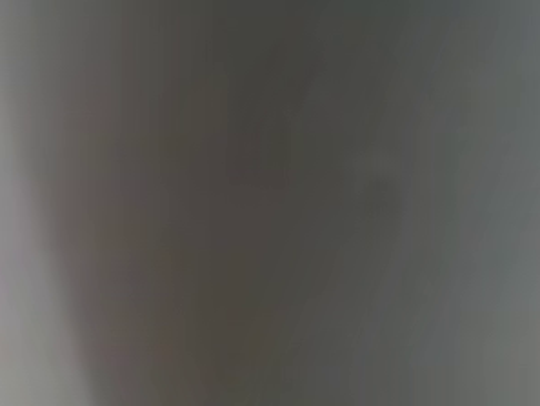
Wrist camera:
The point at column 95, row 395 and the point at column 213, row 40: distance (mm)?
Somewhere around 29 mm.
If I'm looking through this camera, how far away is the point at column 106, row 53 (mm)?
Roughly 51 mm.
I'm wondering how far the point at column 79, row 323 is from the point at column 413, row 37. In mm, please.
Looks like 33 mm.
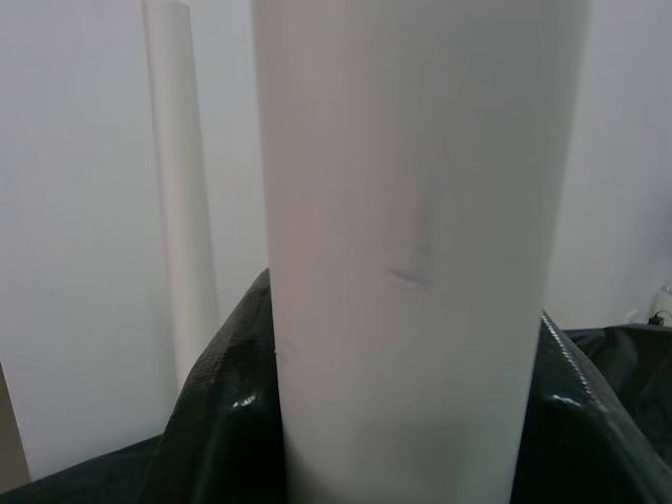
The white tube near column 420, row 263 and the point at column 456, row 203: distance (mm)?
Somewhere around 10 mm.
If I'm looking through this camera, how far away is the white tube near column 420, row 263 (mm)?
Roughly 62 mm.
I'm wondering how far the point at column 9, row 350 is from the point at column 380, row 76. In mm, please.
Looks like 499 mm.
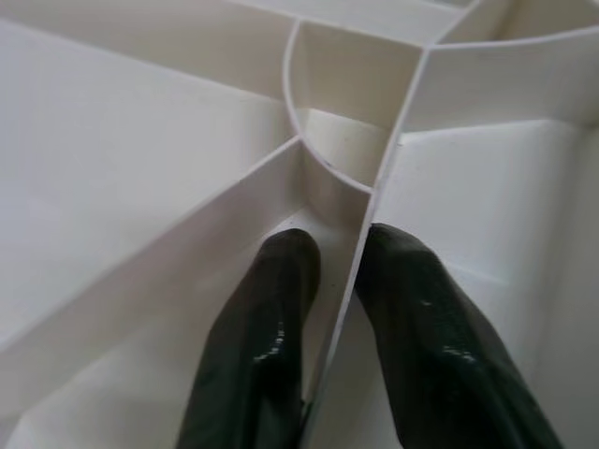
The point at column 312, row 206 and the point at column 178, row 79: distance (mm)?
Somewhere around 70 mm.
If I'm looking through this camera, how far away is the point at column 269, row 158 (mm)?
Roughly 101 mm.
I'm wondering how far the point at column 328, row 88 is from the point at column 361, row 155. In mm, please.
Looks like 23 mm.
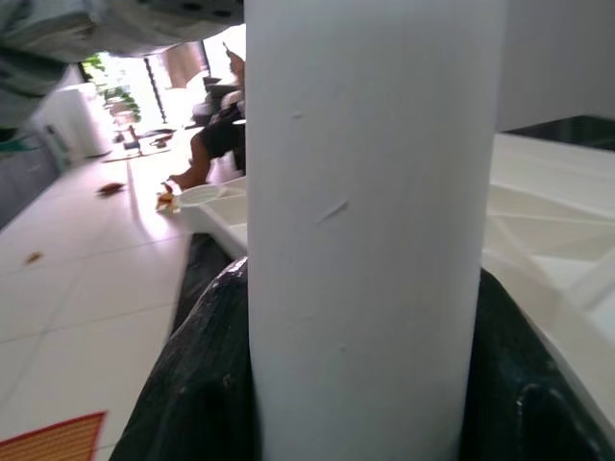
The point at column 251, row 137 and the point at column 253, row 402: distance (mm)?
Somewhere around 42 mm.
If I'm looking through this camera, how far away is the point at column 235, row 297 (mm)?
Roughly 66 mm.
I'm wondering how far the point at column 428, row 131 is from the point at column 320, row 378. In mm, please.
Looks like 38 mm.
